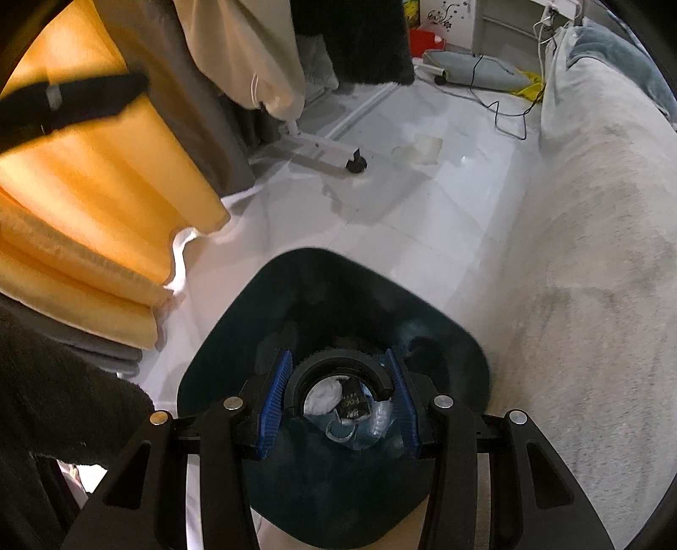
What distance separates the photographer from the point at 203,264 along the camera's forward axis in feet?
1.907

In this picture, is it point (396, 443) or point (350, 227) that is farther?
point (350, 227)

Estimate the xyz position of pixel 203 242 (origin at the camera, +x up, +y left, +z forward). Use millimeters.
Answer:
(110, 349, 605)

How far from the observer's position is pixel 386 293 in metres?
0.200

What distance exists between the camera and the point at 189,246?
0.611 meters

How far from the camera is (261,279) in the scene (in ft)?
0.733

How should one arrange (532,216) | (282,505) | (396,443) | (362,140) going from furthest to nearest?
(362,140) > (396,443) > (532,216) > (282,505)

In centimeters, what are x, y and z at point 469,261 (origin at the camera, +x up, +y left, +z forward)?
(4.8, -26.8, 48.7)

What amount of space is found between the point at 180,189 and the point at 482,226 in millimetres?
662

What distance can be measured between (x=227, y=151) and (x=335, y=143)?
0.261 metres

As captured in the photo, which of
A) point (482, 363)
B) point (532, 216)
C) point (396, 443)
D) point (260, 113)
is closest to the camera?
point (482, 363)

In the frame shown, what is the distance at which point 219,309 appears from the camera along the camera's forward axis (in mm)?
532

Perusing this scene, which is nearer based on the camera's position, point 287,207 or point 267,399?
point 267,399

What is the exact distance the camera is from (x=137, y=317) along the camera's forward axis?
45.7 centimetres

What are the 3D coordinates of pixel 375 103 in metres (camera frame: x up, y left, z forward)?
(0.613, -0.123, 0.715)

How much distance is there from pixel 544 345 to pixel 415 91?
992 mm

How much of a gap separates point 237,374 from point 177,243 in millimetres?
518

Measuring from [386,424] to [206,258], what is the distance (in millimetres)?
544

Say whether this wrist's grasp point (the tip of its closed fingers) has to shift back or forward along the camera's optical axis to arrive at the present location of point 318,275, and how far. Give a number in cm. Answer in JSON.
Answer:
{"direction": "forward", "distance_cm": 10.6}

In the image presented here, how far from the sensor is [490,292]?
1.027 feet

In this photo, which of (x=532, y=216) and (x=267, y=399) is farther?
(x=532, y=216)

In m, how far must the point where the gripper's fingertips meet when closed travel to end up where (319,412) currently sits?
0.312

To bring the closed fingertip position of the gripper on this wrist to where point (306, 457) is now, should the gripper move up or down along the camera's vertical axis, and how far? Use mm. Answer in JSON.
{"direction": "down", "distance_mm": 218}

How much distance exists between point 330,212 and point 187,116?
15.19 inches

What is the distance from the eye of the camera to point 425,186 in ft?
1.864

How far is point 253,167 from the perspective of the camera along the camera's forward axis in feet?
2.211

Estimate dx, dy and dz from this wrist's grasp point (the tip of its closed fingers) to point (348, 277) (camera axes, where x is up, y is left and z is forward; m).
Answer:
(0.042, -0.007, 0.086)
